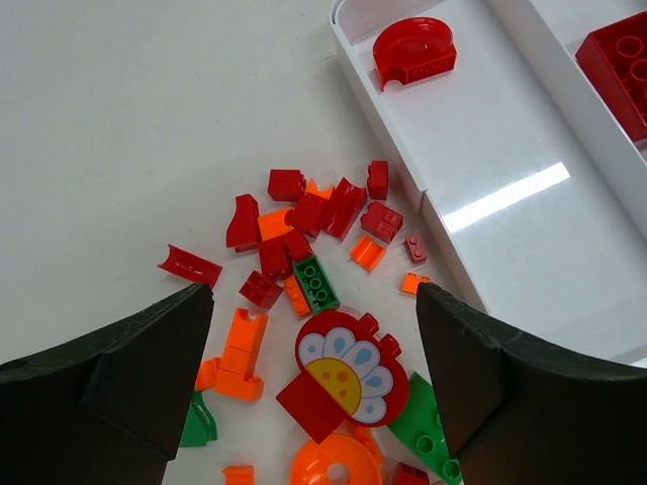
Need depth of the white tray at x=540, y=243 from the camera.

Approximately 22.2 cm

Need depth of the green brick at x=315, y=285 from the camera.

Approximately 23.7 cm

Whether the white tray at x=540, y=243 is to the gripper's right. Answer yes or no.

Yes

